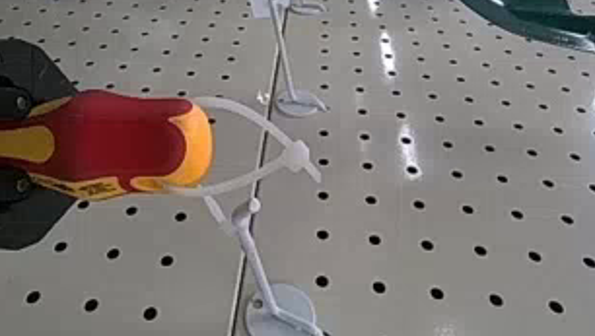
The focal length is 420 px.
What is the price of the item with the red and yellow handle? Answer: Can't tell from the photo
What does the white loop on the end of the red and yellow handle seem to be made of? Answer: Plastic
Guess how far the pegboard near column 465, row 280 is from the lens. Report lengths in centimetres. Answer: 22.8
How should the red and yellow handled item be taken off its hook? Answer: Ease its loop off the hook gently
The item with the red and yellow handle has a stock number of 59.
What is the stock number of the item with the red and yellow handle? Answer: 59
